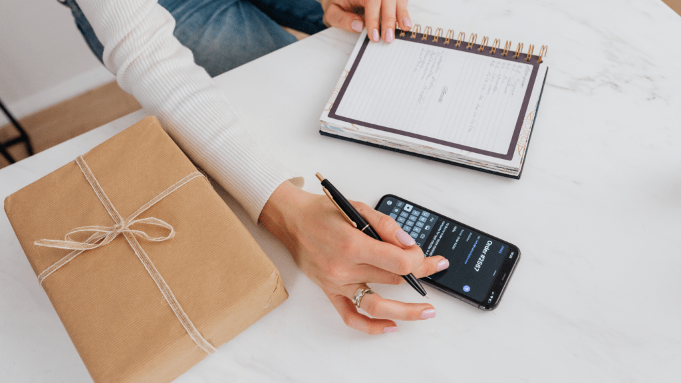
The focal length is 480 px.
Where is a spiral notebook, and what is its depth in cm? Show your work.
Position in the image: (440, 99)
Opposite edges: (334, 92), (538, 105)
Apparent span = sqrt((538 - 334)^2 + (105 - 92)^2) = 204 px
Actual span ≈ 20.7 cm
Distance from the camera = focal length * actual span / apparent span = 480 * 20.7 / 204 = 48.7 cm
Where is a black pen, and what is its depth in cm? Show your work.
Position in the image: (360, 223)
Opposite edges: (315, 174), (427, 297)
Apparent span = sqrt((427 - 315)^2 + (297 - 174)^2) = 166 px
Actual span ≈ 13.5 cm
Distance from the camera = focal length * actual span / apparent span = 480 * 13.5 / 166 = 39.0 cm
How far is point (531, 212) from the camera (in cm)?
43.9
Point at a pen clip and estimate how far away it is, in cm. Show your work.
Position in the image: (339, 207)
Opposite edges: (321, 187), (356, 227)
Apparent span = sqrt((356 - 321)^2 + (227 - 187)^2) = 53 px
Actual span ≈ 4.4 cm
Distance from the camera = focal length * actual span / apparent span = 480 * 4.4 / 53 = 39.8 cm
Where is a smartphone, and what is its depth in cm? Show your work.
Position in the image: (461, 251)
Opposite edges: (383, 197), (505, 288)
Apparent span = sqrt((505 - 383)^2 + (288 - 197)^2) = 152 px
Actual span ≈ 13.2 cm
Distance from the camera = focal length * actual span / apparent span = 480 * 13.2 / 152 = 41.7 cm
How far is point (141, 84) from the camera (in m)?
0.505
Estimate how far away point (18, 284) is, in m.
0.431
